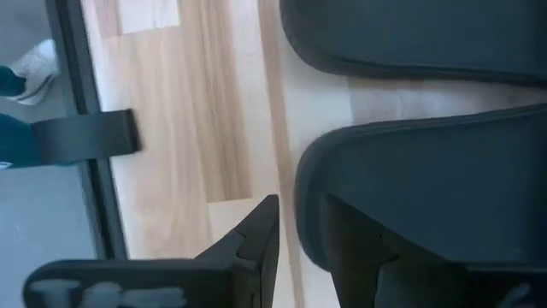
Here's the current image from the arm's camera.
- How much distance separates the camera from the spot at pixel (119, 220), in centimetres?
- 16.9 centimetres.
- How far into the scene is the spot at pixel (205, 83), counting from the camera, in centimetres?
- 15.7 centimetres.
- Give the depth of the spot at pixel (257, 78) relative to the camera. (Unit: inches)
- 6.0 inches.
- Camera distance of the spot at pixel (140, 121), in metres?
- 0.162 metres.
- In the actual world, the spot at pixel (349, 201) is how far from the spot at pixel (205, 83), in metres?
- 0.101 metres.
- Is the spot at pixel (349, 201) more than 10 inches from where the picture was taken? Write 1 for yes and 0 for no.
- 0
